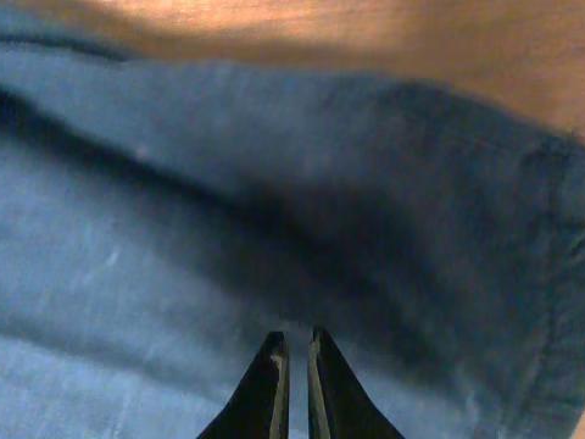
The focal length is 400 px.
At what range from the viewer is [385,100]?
0.125 metres

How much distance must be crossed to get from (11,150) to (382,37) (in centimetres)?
12.1

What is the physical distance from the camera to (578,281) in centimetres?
12.2

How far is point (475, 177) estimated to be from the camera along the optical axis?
12.5 cm

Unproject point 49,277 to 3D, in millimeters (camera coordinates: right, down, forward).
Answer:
(-76, 18, 123)

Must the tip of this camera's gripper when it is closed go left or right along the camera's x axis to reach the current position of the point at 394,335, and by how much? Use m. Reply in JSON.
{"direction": "right", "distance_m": 0.031}

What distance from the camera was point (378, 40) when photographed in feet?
0.404

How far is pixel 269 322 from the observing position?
0.397ft

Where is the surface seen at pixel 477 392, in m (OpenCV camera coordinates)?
(0.059, 0.055, 0.125)

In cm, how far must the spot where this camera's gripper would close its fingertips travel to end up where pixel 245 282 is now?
3.4

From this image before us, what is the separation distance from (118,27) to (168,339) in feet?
0.330

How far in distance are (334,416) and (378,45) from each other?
10.7cm

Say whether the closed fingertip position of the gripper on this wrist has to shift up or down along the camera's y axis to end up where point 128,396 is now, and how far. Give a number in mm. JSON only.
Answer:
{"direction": "down", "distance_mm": 21}

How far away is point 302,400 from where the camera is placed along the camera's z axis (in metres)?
0.116

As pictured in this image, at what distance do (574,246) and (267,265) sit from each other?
0.317 feet

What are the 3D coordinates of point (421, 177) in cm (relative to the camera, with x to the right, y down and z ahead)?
(4.1, -1.3, 12.5)

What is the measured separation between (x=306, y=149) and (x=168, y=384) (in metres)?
0.086

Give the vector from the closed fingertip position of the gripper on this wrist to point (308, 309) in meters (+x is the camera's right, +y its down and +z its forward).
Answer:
(0.005, -0.007, 0.027)

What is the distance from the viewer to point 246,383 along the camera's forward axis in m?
0.070

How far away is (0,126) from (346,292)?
0.120 meters

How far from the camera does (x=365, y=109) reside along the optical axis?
12.6cm

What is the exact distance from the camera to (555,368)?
0.403 feet
